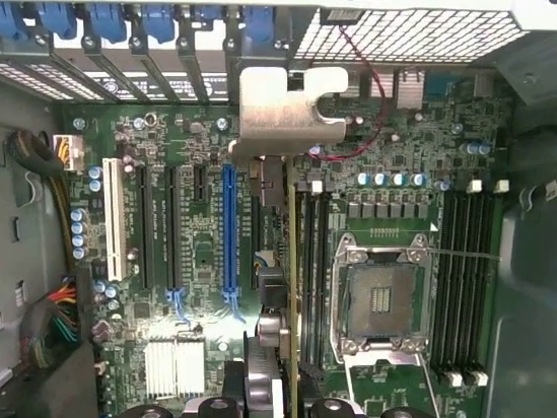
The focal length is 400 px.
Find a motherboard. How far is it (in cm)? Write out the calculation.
Pixel: (180, 223)
Opposite edges: (73, 238), (495, 255)
Apparent size = sqrt((495 - 73)**2 + (255 - 238)**2) = 422 px
Actual size ~ 31.4 cm
Depth = focal length * actual size / apparent size = 400 * 31.4 / 422 = 29.8 cm
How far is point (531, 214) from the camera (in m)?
0.275
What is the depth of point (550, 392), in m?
0.257
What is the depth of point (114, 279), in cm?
28.3
